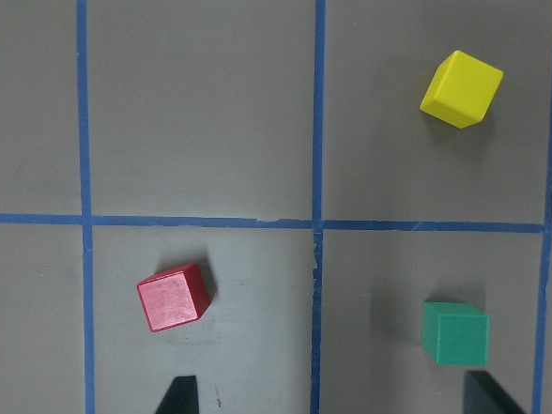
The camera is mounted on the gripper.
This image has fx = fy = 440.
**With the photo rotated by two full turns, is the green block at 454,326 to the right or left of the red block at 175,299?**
Right.

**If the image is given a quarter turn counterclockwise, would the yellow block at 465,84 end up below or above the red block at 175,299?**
Above.

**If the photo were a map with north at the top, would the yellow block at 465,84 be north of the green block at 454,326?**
Yes.

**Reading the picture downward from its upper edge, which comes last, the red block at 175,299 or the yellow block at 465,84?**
The red block.

